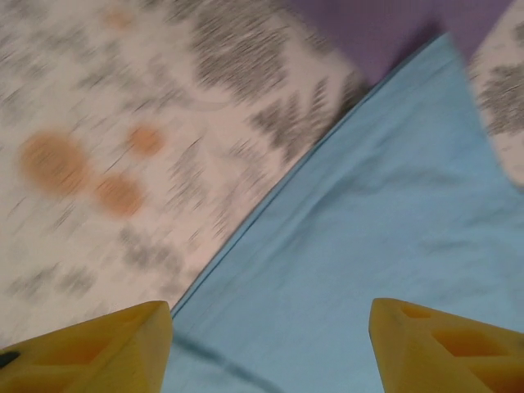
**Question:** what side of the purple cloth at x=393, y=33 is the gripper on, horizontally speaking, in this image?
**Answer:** left

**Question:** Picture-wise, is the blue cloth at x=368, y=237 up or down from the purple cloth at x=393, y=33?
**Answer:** down

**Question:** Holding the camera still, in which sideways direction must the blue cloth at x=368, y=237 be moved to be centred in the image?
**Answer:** left

